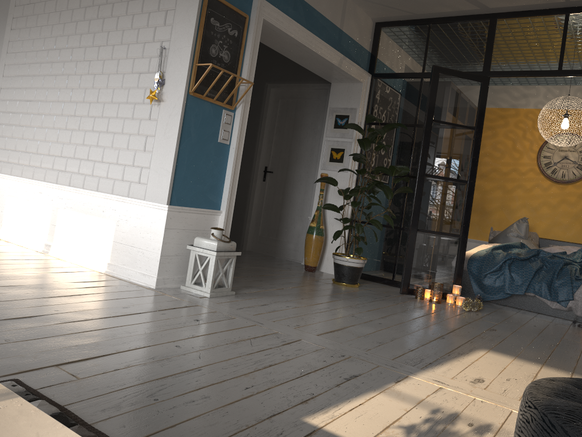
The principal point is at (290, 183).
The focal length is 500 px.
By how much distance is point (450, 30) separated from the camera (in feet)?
17.9

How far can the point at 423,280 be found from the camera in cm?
503

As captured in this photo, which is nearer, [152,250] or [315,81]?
[152,250]

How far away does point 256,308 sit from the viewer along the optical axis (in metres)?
3.42

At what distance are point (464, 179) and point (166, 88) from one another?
10.2 feet

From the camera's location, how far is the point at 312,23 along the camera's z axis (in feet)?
16.0

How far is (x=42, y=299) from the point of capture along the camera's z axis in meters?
2.84

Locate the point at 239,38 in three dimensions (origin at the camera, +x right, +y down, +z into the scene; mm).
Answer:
(-409, -1158, 4000)

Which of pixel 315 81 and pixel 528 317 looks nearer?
pixel 528 317

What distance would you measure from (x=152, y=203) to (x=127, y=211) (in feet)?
1.00

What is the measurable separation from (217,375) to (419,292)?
11.0 ft

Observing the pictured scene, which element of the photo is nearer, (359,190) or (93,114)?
(93,114)

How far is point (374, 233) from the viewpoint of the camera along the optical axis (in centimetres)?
521

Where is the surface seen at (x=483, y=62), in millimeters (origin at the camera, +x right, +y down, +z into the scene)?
(2003, -1261, 5236)

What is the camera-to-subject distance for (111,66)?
4.08m

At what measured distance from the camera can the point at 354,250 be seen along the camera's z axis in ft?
16.7

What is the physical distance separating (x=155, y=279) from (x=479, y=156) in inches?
228

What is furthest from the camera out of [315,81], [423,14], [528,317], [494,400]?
[315,81]

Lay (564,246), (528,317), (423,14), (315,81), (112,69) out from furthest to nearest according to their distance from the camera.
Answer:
(564,246), (315,81), (423,14), (528,317), (112,69)

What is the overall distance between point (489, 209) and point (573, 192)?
1135mm

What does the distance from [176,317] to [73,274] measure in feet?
3.91

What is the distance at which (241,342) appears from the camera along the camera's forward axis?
8.48 ft

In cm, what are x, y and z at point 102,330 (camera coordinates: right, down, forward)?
(-92, 71, 244)
